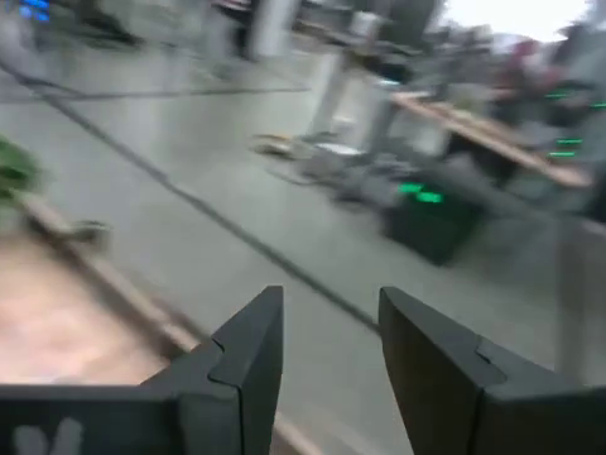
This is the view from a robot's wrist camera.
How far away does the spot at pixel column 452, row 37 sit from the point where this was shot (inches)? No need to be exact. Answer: 118 in
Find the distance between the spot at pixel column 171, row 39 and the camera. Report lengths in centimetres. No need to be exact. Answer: 470 cm
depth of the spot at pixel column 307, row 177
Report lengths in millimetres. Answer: 3263 mm
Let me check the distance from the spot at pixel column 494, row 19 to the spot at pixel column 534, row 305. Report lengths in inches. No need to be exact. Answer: 84 in
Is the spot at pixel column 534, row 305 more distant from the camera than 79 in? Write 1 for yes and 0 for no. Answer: 1
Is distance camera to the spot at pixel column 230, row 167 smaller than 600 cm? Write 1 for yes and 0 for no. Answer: 1
